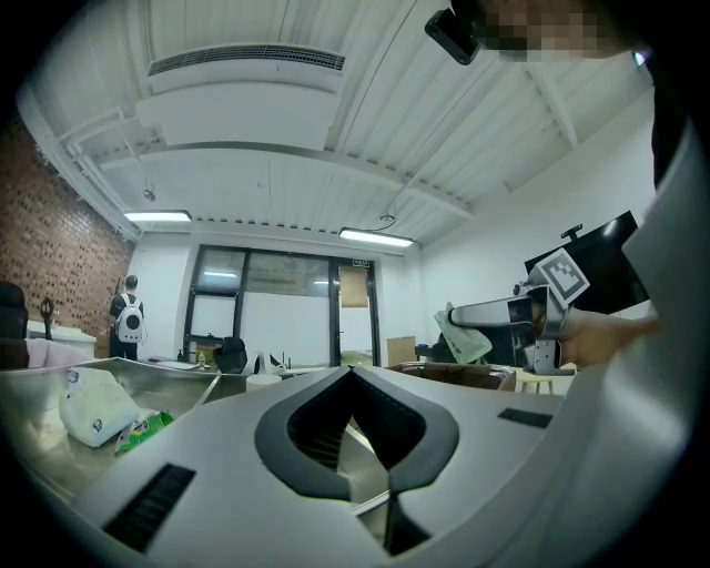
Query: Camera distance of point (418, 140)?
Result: 56.0 inches
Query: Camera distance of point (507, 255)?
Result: 74.7 inches
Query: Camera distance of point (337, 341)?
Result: 116.1 inches
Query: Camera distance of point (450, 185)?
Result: 80.5 inches
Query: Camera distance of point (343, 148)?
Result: 60.0 inches
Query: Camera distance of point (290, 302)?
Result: 113.6 inches
